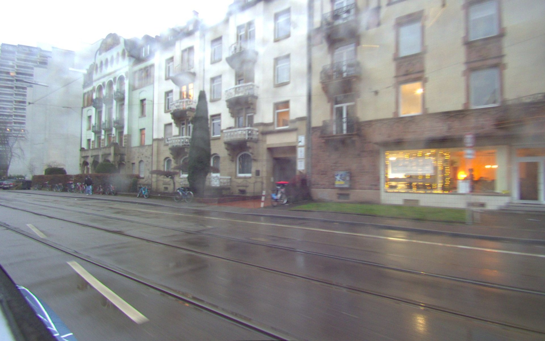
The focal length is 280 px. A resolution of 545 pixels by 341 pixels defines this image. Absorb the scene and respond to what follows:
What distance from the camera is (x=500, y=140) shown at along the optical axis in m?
13.9

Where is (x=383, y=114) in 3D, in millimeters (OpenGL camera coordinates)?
(6990, 3248, -17226)

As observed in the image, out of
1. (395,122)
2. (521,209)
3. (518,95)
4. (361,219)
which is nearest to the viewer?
(361,219)

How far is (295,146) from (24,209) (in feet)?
53.4

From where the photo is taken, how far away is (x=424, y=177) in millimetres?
18772

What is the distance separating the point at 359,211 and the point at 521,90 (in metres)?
9.85

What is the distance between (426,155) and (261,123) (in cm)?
1189

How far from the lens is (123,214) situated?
12453 mm

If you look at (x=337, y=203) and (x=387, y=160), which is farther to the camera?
(x=387, y=160)

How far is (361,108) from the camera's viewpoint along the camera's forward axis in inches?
709

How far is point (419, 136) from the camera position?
1602 centimetres

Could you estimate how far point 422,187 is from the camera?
1867cm

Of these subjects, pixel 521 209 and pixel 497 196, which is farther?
pixel 497 196

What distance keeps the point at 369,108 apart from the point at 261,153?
8.62 metres

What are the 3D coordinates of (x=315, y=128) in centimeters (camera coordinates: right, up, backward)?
(329, 284, -1991)

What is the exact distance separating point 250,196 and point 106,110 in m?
27.8

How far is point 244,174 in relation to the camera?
24165mm

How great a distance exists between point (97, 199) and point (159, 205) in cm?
755

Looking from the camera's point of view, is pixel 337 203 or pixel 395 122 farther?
pixel 395 122

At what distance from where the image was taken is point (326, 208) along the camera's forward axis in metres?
13.6

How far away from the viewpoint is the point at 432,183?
15522 millimetres

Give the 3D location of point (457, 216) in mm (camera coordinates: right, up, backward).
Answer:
(7066, -1697, -10562)

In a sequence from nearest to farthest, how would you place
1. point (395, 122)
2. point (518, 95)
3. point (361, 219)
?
point (361, 219)
point (518, 95)
point (395, 122)
